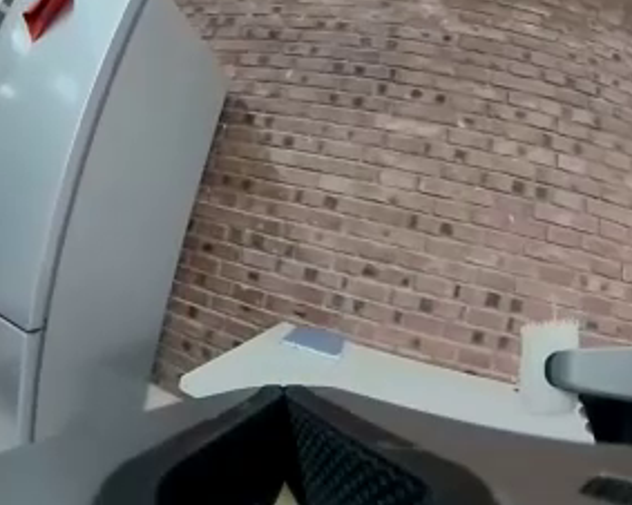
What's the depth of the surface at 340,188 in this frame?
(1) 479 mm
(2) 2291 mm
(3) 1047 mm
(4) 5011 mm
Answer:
3
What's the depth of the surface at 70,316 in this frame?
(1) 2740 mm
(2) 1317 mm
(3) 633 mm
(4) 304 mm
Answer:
3
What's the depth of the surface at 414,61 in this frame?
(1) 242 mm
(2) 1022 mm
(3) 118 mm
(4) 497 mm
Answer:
2
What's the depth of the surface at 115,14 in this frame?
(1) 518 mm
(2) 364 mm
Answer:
1
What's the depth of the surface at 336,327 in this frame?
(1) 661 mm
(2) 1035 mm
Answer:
2
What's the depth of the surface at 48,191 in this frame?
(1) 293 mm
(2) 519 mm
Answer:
2
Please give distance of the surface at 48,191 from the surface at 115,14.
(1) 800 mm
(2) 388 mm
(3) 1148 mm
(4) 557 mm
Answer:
2
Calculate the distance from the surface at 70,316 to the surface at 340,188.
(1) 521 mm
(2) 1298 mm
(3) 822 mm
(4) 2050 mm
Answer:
3
